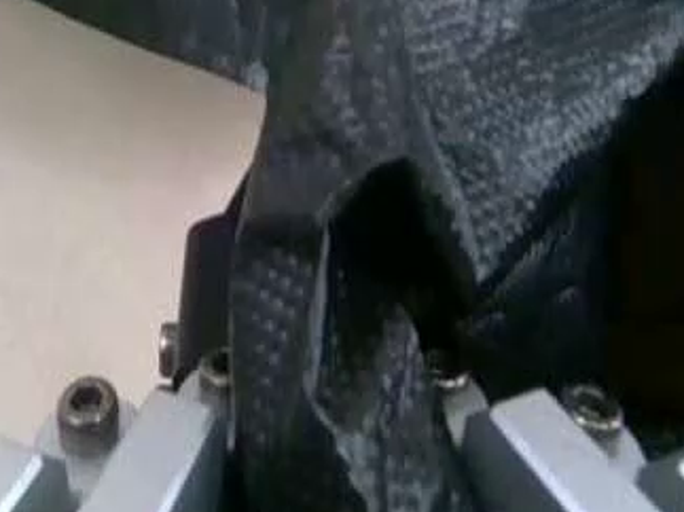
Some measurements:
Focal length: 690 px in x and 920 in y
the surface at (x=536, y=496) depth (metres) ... 0.08
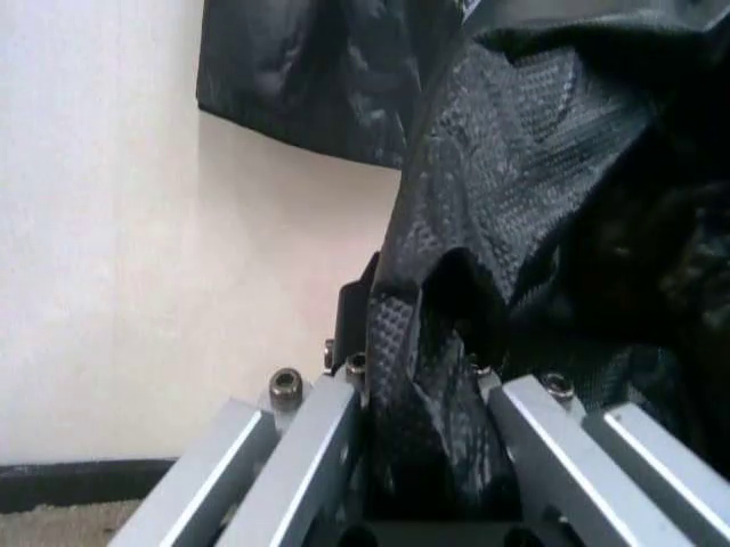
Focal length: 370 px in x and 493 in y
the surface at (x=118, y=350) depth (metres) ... 0.39
